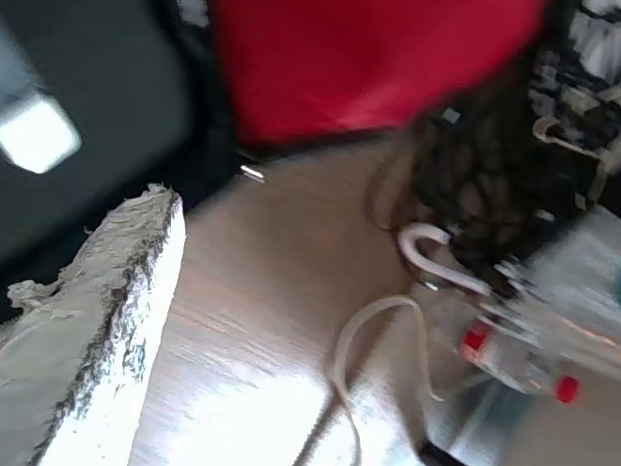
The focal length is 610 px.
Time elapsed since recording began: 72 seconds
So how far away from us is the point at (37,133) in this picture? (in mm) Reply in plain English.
The depth of the point at (37,133) is 261 millimeters.
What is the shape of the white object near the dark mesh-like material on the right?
It is shaped like a hook, with a curved end.
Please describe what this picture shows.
The picture is a blurry view of a light brown surface with a rough-edged whitish piece on the left, a dark item and a bright red item at the top, and a jumble of cords, dark mesh-like material and clear objects with red ends on the right.
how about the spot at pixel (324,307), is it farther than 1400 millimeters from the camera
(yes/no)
no
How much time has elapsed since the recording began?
72 seconds have elapsed since the recording began.
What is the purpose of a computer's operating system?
An operating system manages the computer's hardware and provides services for running programs.
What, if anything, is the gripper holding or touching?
Nothing that can be clearly seen.
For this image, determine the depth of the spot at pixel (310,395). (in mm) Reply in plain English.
Relative to the camera, the spot at pixel (310,395) sits at a depth of 708 millimeters.
